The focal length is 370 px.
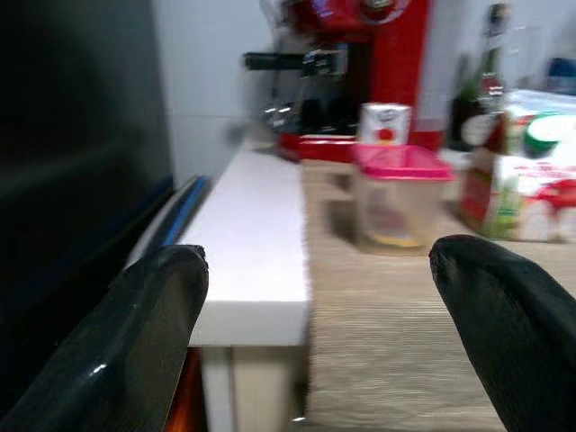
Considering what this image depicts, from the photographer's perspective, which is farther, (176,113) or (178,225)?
(176,113)

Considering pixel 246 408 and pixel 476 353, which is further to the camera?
pixel 246 408

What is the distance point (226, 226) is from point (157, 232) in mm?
214

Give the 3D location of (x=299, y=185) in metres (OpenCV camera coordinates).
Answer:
(0.010, -0.037, 0.440)

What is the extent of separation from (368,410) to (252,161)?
1.334 feet

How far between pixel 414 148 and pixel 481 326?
0.819ft

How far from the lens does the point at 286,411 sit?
0.874 feet

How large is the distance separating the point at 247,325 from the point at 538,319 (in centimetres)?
17.9

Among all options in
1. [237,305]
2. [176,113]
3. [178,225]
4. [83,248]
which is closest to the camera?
[237,305]

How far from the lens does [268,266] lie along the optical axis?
0.255m

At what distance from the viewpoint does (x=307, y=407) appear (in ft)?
0.753

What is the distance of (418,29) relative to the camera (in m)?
0.479

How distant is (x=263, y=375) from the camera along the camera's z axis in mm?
249

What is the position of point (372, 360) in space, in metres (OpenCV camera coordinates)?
(0.049, 0.086, 0.220)

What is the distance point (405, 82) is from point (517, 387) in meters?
0.504

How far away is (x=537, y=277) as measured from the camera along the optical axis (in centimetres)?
7.0

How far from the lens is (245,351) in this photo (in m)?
0.240

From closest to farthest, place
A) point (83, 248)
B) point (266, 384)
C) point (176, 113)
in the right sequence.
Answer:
point (266, 384), point (83, 248), point (176, 113)

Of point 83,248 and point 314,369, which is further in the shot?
point 83,248

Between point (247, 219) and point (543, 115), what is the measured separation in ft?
0.838

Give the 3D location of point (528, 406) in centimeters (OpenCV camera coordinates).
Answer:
(4.2, 3.4, 6.5)

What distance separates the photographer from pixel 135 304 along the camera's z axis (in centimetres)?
6.6

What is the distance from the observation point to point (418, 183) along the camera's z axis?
250 millimetres
